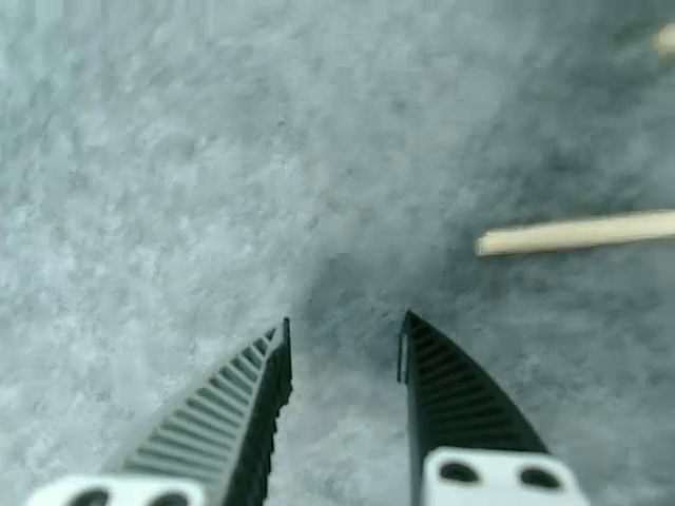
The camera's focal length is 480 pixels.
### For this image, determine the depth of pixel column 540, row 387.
16.2 cm

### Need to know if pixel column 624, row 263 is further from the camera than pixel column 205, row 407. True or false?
true

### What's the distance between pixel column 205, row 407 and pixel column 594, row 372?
13.0 cm

